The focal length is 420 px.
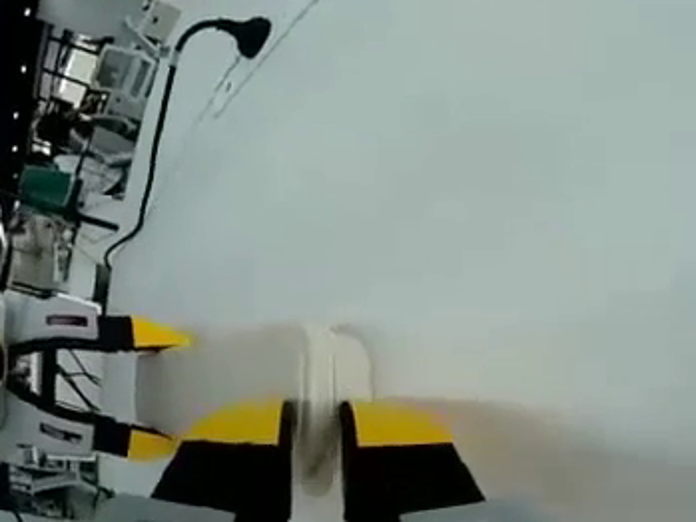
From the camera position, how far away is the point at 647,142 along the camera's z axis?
8.9cm

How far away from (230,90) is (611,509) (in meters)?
0.388

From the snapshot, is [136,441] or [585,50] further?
[136,441]

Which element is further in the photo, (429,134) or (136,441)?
(136,441)

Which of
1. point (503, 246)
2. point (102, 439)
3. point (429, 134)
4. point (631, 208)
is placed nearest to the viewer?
point (631, 208)

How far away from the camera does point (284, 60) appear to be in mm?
274

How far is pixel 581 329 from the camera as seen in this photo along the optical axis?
3.88 inches

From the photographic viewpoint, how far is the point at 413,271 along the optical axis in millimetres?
149

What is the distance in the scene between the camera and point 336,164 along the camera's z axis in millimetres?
198

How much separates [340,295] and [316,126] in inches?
3.84

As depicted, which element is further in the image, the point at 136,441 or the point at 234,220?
the point at 234,220

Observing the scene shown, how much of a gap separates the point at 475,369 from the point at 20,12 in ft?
23.016

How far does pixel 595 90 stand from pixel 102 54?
13.164 ft

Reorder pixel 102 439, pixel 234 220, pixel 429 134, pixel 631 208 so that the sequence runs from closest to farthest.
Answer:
pixel 631 208 → pixel 429 134 → pixel 102 439 → pixel 234 220

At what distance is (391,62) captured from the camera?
17.9 cm

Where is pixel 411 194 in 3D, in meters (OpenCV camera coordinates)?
(0.024, -0.025, 0.157)

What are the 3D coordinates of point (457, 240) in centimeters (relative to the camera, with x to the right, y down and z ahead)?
(3.6, -0.6, 13.7)

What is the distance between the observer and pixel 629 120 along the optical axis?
0.308 ft

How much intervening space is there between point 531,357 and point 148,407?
0.866 ft

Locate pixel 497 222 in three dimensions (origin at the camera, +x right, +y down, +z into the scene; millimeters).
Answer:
(47, -11, 126)

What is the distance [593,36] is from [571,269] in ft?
0.240

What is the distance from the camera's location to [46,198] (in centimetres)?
155.9

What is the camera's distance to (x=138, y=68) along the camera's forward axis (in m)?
3.115
